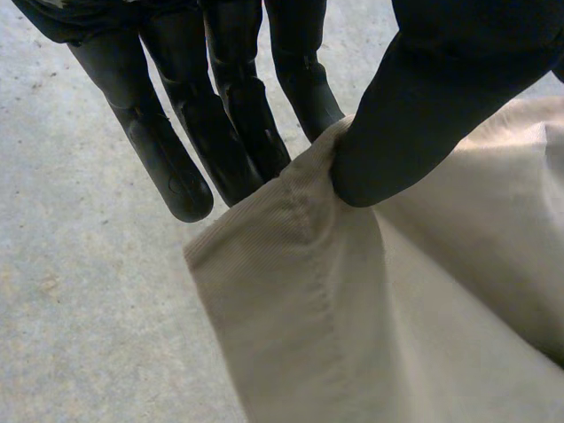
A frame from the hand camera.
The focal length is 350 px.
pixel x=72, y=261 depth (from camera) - 63.1 centimeters
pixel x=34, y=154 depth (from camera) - 63.4 centimeters
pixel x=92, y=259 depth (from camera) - 64.6 centimeters
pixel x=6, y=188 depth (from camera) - 60.7 centimeters
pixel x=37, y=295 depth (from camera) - 59.9 centimeters
